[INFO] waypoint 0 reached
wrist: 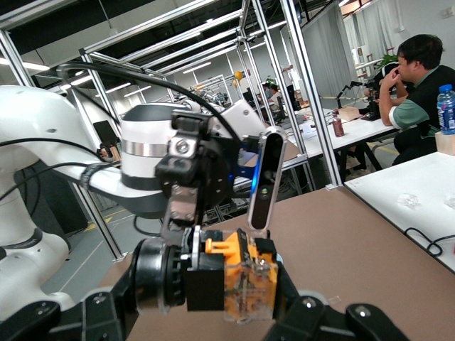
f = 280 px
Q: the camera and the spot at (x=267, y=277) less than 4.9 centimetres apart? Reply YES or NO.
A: NO.
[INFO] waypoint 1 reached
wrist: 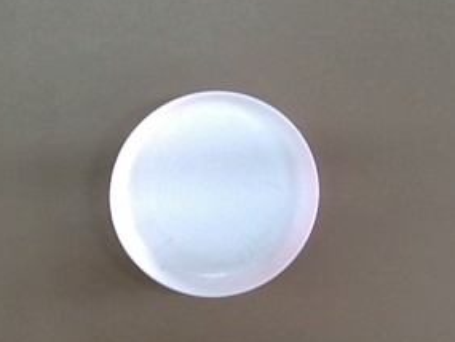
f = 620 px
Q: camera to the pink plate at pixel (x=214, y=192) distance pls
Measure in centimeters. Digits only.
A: 56.2
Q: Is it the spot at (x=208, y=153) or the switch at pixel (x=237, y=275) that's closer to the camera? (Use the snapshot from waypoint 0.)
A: switch at pixel (x=237, y=275)
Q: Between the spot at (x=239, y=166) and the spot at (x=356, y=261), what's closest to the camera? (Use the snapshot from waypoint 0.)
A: spot at (x=239, y=166)
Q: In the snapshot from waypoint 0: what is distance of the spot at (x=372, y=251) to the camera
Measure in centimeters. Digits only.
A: 82.4
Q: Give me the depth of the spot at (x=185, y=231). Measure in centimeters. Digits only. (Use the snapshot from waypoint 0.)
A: 13.7
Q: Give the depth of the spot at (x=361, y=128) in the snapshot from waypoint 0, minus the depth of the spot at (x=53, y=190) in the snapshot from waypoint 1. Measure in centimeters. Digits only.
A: 163.2
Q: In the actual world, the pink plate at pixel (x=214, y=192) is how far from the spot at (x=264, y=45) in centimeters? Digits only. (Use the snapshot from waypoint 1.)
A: 13.5
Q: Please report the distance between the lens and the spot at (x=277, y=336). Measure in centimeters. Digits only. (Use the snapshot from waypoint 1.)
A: 59.5
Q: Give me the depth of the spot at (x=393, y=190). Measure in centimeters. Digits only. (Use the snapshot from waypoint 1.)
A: 58.4
